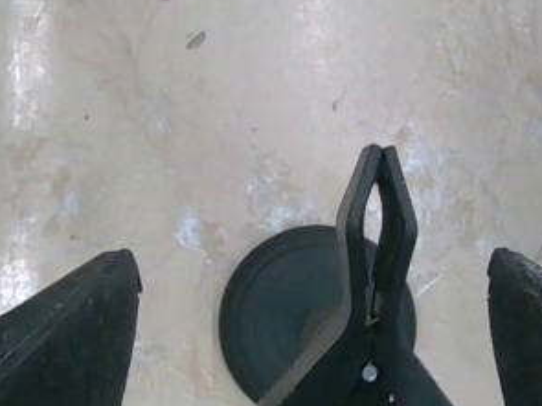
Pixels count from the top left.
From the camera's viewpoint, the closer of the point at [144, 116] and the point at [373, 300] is the point at [373, 300].
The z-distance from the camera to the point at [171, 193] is 463 millimetres.
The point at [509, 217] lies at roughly 461 millimetres from the camera.
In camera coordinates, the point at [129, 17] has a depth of 474 millimetres.
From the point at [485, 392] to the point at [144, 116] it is 252 millimetres.
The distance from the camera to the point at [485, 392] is 451 millimetres.
